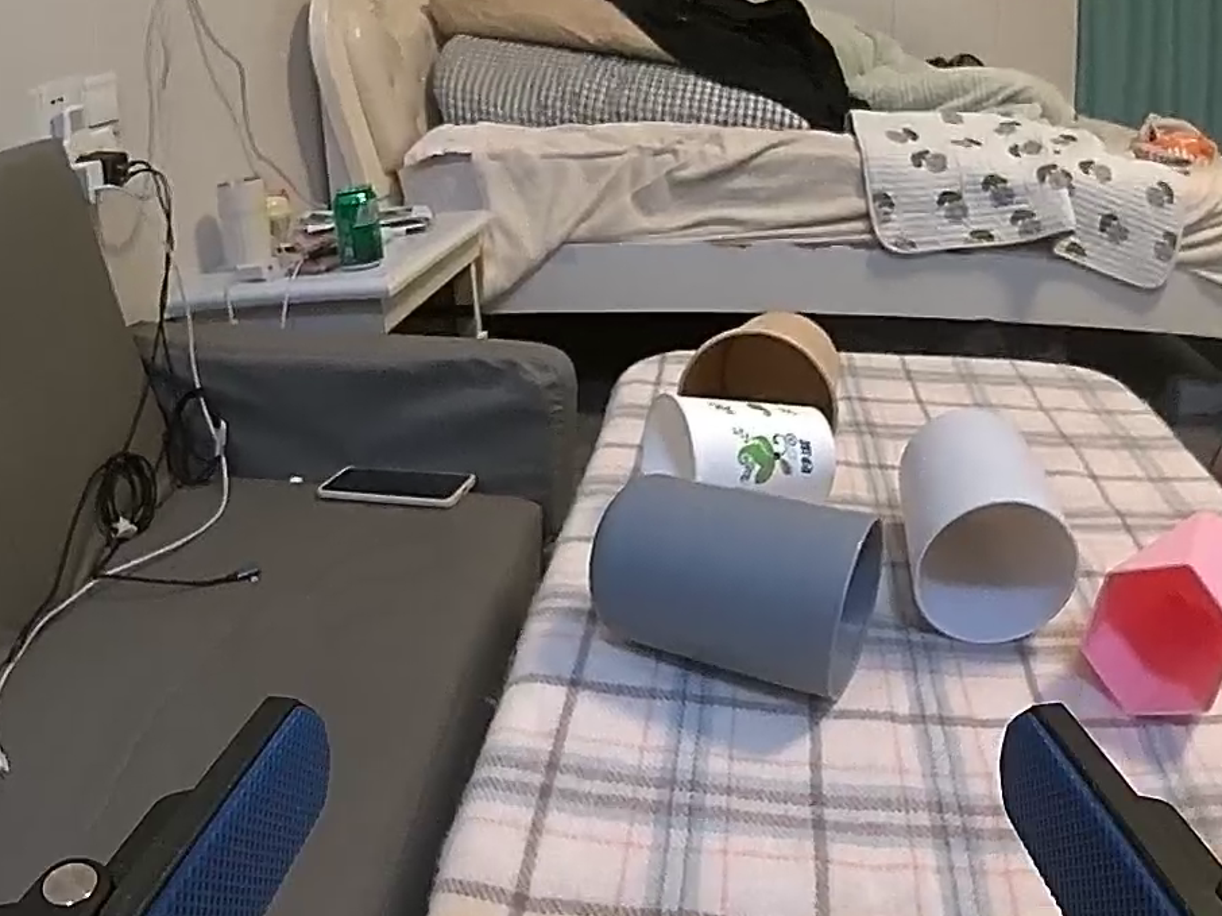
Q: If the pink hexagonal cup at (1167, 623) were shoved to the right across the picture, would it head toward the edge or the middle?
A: the edge
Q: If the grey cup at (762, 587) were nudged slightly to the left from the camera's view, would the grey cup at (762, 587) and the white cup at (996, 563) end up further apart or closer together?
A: further apart
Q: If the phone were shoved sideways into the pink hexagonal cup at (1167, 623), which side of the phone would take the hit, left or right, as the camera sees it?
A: right
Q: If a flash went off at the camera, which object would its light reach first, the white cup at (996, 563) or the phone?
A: the white cup
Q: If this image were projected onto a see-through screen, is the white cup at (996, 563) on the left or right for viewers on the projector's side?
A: right
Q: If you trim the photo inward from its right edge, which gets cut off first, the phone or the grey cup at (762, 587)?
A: the grey cup
